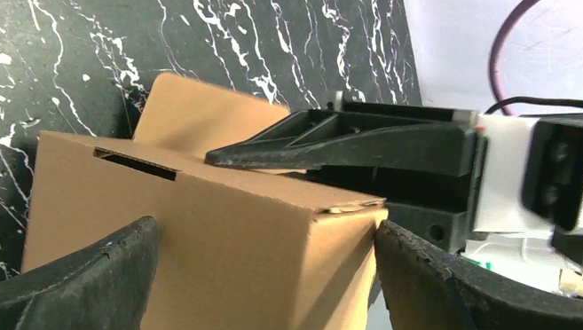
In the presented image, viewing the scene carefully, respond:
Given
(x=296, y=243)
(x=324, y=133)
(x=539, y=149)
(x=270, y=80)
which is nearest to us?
(x=296, y=243)

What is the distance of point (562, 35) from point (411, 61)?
227 millimetres

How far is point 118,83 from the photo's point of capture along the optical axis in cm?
27.8

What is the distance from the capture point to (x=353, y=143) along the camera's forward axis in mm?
185

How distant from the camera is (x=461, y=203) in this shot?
0.611 feet

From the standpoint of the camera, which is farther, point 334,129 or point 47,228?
point 334,129

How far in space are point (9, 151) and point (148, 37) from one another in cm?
13.1

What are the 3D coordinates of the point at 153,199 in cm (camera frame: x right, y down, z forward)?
(-5.3, 1.3, 14.5)

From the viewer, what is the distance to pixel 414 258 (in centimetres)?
10.5

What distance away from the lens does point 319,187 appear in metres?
0.163

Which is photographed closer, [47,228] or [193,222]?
[193,222]

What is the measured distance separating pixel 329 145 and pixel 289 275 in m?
0.080

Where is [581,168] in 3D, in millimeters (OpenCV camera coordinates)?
(109, 2, 149)

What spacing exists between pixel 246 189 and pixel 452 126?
0.102 metres

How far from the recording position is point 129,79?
28.5cm

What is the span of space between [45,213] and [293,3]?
34.9cm

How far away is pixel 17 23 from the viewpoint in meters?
0.224

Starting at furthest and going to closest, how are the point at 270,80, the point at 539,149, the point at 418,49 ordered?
1. the point at 418,49
2. the point at 270,80
3. the point at 539,149

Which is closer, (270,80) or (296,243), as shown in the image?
(296,243)

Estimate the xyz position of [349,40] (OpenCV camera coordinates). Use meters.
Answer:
(0.079, -0.173, 0.540)

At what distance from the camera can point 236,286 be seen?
0.128 meters

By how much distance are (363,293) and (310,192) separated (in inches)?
1.78

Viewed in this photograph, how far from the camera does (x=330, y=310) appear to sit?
0.437ft
